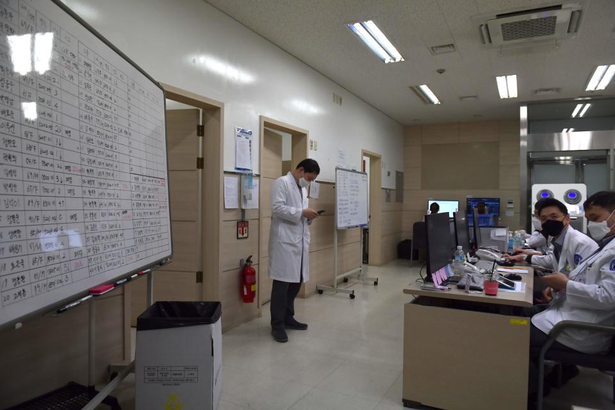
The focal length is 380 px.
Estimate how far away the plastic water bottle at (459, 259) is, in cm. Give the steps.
Edges: (461, 246), (455, 275)
Actual size ≈ 19.6 cm
Size in pixels = sqrt((461 - 455)^2 + (275 - 246)^2) = 30 px
Distance from the camera = focal length * actual size / size in pixels = 380 * 19.6 / 30 = 248.3 cm
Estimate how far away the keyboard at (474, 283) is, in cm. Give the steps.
Edges: (456, 283), (484, 285)
Actual size ≈ 16.6 cm
Size in pixels = sqrt((484 - 456)^2 + (285 - 283)^2) = 28 px
Distance from the camera = focal length * actual size / size in pixels = 380 * 16.6 / 28 = 225.3 cm
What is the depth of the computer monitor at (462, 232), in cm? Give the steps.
Edges: (460, 211), (464, 252)
Actual size ≈ 34.4 cm
Size in pixels = sqrt((464 - 460)^2 + (252 - 211)^2) = 41 px
Distance from the camera = focal length * actual size / size in pixels = 380 * 34.4 / 41 = 318.8 cm
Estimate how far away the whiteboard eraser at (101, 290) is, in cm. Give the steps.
Edges: (89, 293), (113, 284)
Actual size ≈ 9.8 cm
Size in pixels = sqrt((113 - 89)^2 + (293 - 284)^2) = 26 px
Distance from the camera = focal length * actual size / size in pixels = 380 * 9.8 / 26 = 143.2 cm
